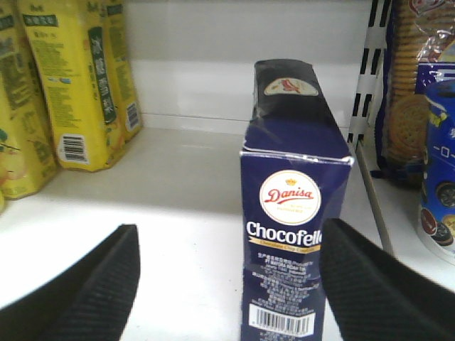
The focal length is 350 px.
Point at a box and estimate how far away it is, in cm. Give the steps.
Position in the image: (296, 159)
Edges: (242, 200), (342, 200)
Size in the image = 342 - 242 = 100 px
Real size ≈ 3.9 cm
Depth = focal length * real size / size in the image = 350 * 3.9 / 100 = 13.7 cm
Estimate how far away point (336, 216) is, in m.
0.141
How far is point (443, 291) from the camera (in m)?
0.080
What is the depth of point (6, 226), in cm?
28.6
